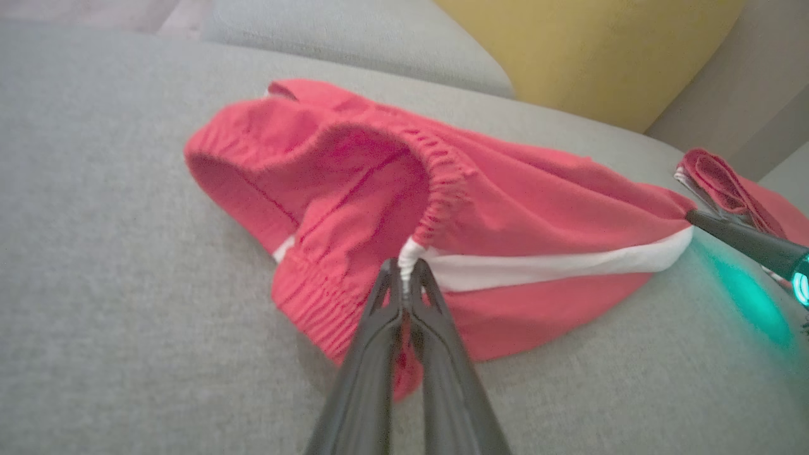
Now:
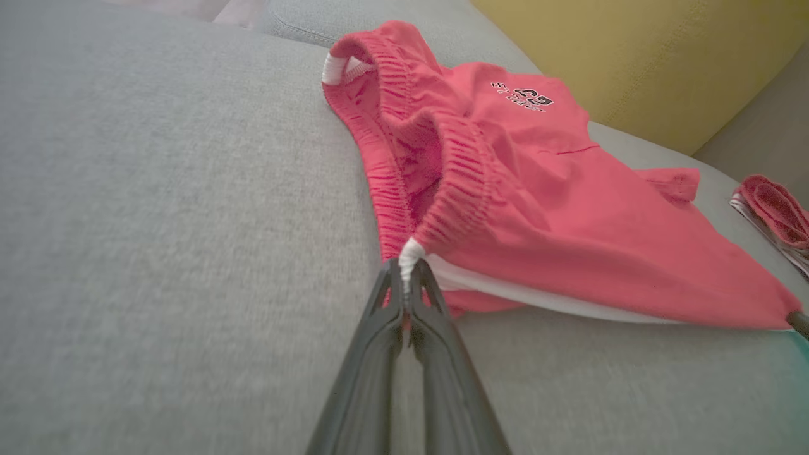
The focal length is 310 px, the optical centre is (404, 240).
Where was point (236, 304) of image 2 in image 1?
[179, 320]
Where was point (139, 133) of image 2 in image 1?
[74, 159]
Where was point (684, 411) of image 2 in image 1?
[619, 377]
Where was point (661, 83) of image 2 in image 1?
[608, 66]
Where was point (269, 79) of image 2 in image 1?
[209, 91]
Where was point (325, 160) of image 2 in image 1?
hidden
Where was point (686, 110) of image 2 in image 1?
[633, 90]
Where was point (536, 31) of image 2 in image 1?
[490, 20]
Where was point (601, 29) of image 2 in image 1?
[549, 16]
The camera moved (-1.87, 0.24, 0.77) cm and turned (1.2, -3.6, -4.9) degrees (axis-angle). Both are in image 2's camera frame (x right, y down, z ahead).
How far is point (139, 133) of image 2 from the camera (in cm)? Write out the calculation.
Same point in image 1: (74, 159)
Lens distortion: too large to triangulate
Depth by eye ≈ 14.3 cm
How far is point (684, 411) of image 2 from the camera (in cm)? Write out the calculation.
Same point in image 1: (619, 377)
Lens distortion: too large to triangulate
Depth by eye ≈ 13.9 cm
